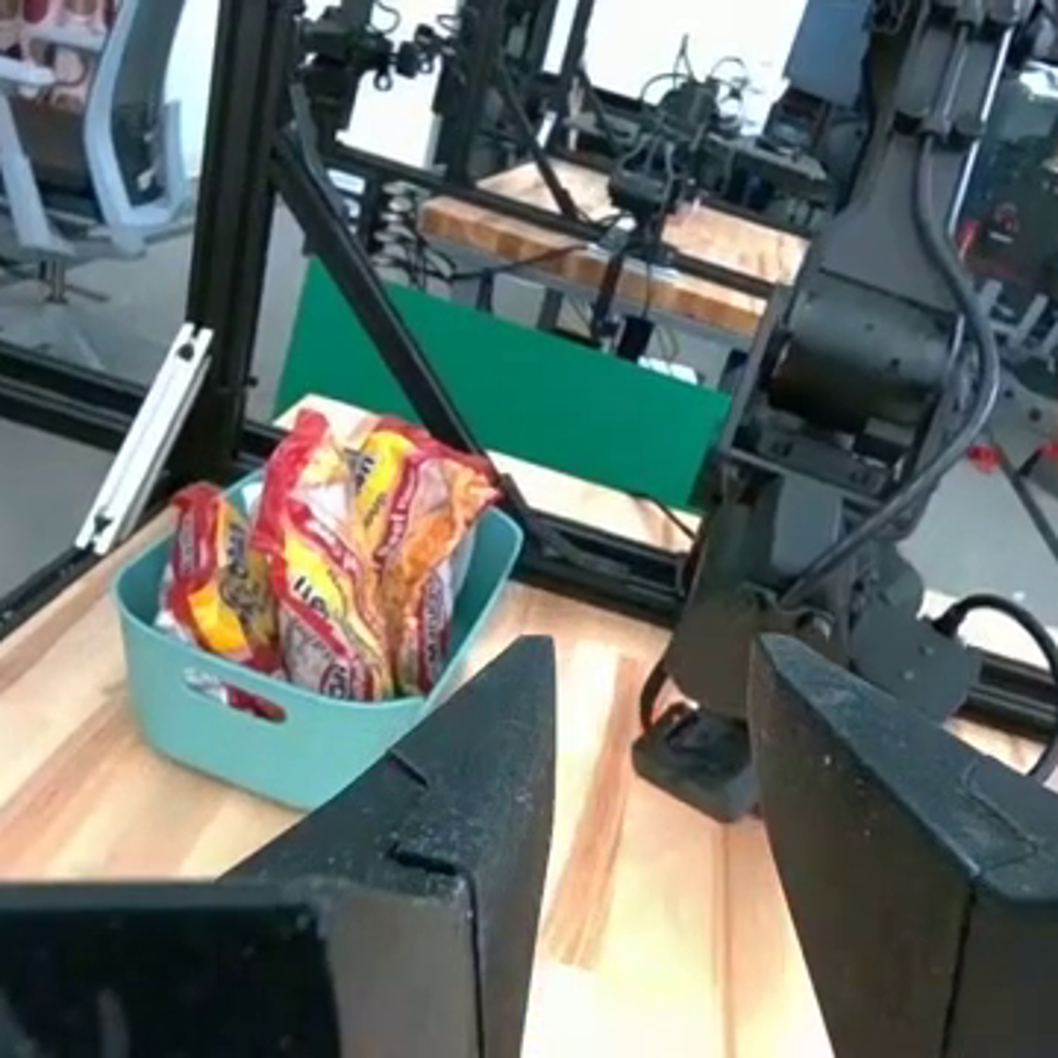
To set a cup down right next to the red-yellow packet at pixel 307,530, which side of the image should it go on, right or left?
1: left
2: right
1
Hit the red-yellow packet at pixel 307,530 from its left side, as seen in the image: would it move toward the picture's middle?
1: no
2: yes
2
